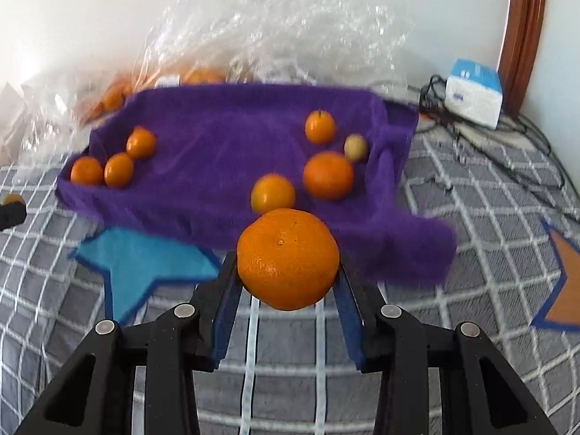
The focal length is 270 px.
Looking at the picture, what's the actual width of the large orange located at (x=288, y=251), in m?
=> about 0.041 meters
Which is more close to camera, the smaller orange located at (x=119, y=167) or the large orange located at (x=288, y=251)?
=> the large orange
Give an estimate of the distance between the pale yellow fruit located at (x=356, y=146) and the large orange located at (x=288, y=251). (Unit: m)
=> about 0.173 meters
